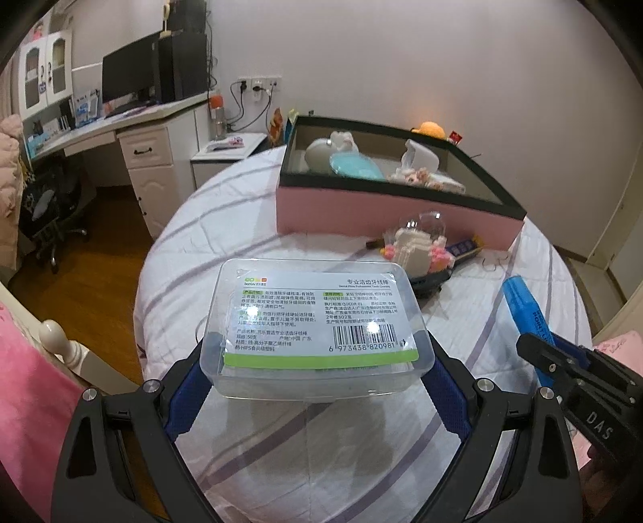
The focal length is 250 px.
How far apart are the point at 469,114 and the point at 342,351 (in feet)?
5.274

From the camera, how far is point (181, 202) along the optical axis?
3.440ft

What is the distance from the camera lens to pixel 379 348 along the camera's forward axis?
8.6cm

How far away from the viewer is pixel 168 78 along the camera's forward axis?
0.754 metres

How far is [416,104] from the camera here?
3.561 feet

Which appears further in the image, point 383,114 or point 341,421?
point 383,114

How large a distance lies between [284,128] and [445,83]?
0.945m

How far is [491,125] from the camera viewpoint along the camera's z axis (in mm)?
1058

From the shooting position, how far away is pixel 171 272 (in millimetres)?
176

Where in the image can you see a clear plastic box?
[317,322]

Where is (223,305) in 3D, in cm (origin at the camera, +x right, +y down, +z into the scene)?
(-3.7, 1.6, 9.3)

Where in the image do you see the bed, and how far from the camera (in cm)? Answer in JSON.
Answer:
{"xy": [248, 225], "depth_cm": 22.5}

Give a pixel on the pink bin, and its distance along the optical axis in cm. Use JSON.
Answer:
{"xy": [386, 213], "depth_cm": 21.4}

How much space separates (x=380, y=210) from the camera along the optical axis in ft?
0.695

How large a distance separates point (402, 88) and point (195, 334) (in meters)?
1.445

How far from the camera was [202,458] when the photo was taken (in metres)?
0.097

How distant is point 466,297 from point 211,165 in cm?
118.5

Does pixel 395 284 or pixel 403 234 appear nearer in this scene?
pixel 395 284

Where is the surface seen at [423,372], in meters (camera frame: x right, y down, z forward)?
(0.041, 0.041, 0.081)

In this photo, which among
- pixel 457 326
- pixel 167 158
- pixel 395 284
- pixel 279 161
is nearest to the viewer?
pixel 395 284
